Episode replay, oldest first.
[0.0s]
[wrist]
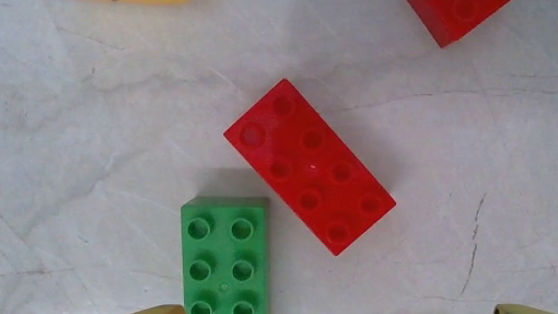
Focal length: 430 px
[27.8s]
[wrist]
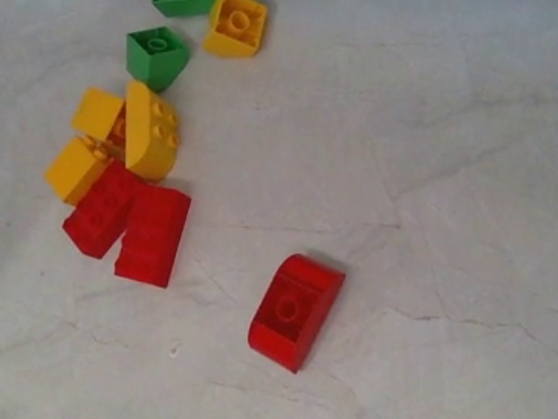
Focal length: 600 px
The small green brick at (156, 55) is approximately 4.4 centimetres in width.
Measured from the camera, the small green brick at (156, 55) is 40.7 centimetres away.
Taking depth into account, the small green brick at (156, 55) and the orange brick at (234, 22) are 5.7 centimetres apart.
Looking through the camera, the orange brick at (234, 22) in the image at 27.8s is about 39.9 centimetres away.
